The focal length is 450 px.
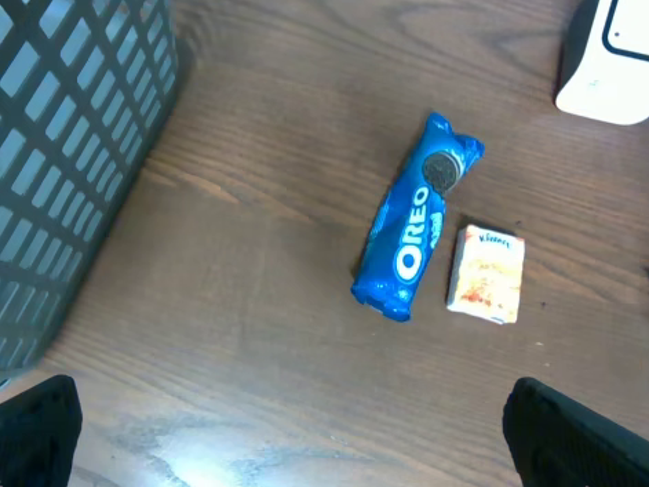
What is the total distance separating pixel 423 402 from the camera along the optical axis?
1.259 ft

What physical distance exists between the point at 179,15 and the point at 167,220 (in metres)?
0.233

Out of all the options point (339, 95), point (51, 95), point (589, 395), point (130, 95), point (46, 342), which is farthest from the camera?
point (339, 95)

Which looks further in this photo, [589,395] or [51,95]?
[589,395]

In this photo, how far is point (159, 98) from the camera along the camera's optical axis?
382 millimetres

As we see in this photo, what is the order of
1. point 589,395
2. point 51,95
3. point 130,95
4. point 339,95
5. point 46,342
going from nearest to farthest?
1. point 51,95
2. point 130,95
3. point 46,342
4. point 589,395
5. point 339,95

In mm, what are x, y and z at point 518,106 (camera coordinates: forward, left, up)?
(469, -196, 139)

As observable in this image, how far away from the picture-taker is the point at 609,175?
45.5cm

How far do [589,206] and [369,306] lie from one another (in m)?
0.234

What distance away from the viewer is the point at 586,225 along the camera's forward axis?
1.439 feet

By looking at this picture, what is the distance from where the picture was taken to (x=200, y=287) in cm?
39.5

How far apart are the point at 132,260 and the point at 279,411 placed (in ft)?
0.615

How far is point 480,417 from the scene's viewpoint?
1.260 feet

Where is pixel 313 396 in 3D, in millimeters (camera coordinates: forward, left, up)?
(378, 10, -129)

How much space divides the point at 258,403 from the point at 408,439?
0.128m

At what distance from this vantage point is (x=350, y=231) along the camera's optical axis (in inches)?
16.54

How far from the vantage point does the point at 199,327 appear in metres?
0.385

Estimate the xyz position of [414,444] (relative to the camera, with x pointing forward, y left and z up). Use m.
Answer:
(0.374, -0.073, -0.166)

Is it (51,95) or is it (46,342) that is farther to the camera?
(46,342)

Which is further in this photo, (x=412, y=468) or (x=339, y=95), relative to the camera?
(x=339, y=95)

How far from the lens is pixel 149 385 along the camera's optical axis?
0.369 metres

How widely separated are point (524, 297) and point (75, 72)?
0.393 metres

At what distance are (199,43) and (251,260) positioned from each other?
0.244 m
